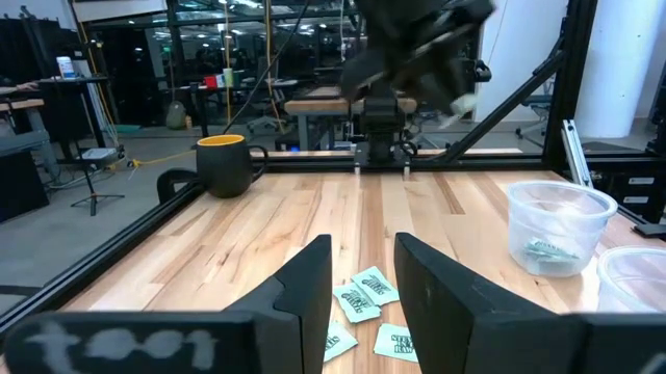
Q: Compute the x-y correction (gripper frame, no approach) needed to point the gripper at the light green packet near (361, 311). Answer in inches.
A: Right by 0.6 inches, down by 6.9 inches
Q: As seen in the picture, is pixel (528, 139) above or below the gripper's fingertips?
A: Above
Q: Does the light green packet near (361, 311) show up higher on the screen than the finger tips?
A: No
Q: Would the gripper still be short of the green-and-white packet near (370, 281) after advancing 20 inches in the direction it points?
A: No
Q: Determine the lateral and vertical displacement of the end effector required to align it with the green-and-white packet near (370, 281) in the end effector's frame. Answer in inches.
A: Right by 1.2 inches, down by 6.9 inches
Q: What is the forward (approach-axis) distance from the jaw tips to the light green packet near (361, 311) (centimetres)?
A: 18.2 centimetres
